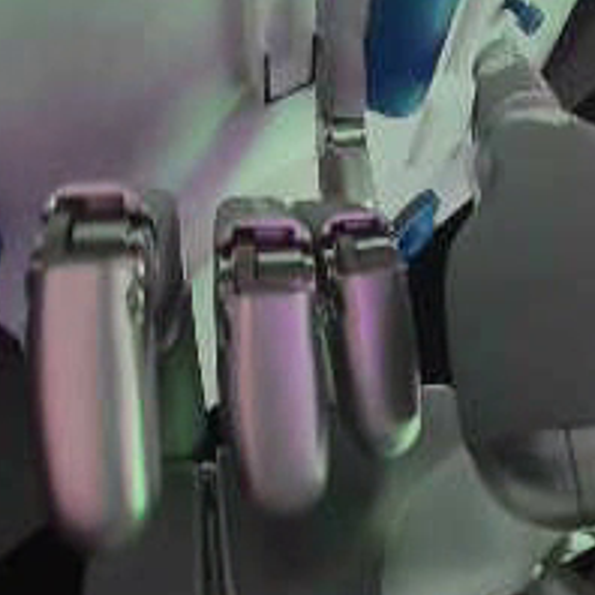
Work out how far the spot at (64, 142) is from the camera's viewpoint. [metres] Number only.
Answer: 0.107
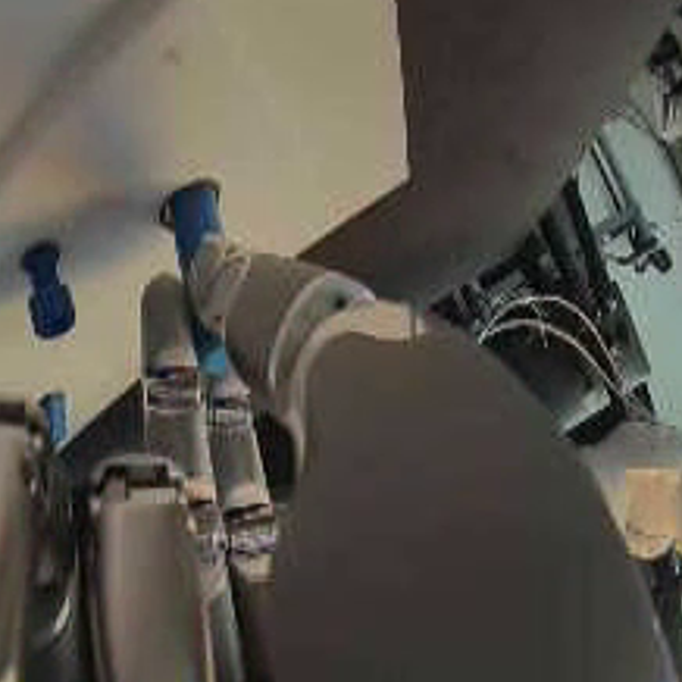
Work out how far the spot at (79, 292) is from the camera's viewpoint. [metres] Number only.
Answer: 0.138
